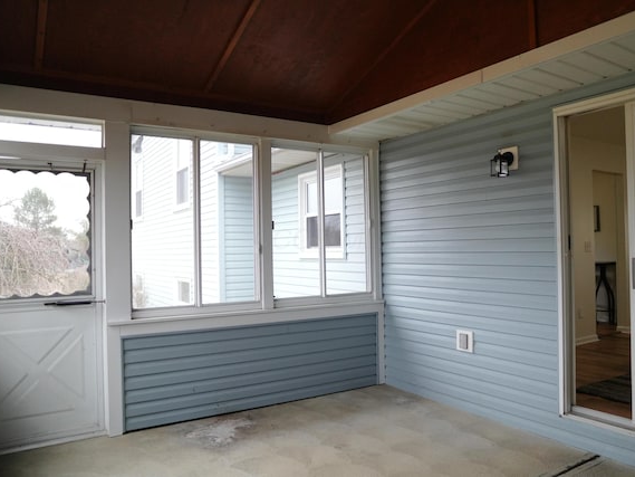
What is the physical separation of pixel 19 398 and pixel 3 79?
7.29 ft

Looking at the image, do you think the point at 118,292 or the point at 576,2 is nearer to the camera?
the point at 576,2

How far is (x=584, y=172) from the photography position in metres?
6.03

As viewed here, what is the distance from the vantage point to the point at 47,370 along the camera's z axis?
3606 mm

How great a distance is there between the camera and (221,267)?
4.30 meters

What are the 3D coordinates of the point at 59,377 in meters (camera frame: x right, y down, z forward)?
(-1.90, 1.02, 3.65)

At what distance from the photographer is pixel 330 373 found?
4.69 meters

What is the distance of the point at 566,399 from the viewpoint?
337cm

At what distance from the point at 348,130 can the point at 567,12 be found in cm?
211

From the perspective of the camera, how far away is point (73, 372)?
369cm

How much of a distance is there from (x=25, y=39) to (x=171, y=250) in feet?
5.81

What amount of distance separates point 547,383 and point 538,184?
1424 millimetres

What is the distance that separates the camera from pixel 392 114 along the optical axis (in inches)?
155

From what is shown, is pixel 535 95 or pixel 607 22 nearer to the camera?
pixel 607 22

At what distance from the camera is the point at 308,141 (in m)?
4.68

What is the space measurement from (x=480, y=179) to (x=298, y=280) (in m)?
1.92

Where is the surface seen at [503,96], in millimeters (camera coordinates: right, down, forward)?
(1334, -1014, 3492)

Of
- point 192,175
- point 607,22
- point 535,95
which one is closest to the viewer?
point 607,22

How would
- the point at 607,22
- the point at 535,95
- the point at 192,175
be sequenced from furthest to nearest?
the point at 192,175 → the point at 535,95 → the point at 607,22

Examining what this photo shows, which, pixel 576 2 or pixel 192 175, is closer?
pixel 576 2

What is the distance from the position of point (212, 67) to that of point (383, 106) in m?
1.40

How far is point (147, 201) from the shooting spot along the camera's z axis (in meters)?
3.95

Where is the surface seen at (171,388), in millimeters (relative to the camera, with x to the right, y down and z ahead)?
(-1163, 1191, 3926)
